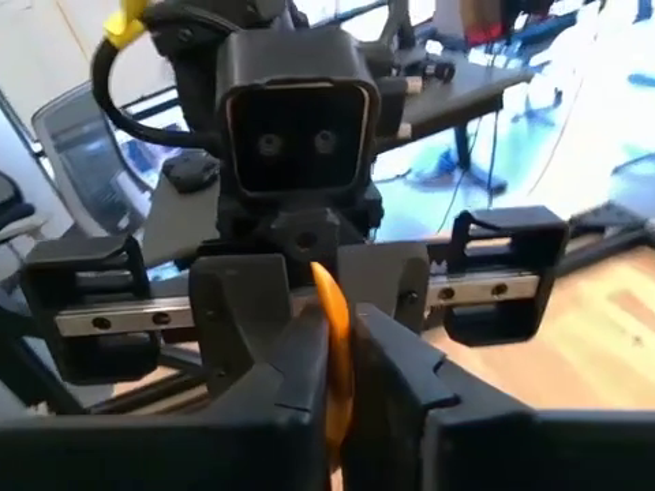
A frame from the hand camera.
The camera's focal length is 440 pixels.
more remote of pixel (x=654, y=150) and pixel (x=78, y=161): pixel (x=654, y=150)
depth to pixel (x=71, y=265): 0.4 ft
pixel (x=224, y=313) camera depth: 0.4 ft
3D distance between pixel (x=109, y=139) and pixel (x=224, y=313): 6.6 ft
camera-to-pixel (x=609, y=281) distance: 1.8 ft
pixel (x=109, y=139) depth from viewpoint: 6.1 ft
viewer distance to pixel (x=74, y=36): 8.2 ft
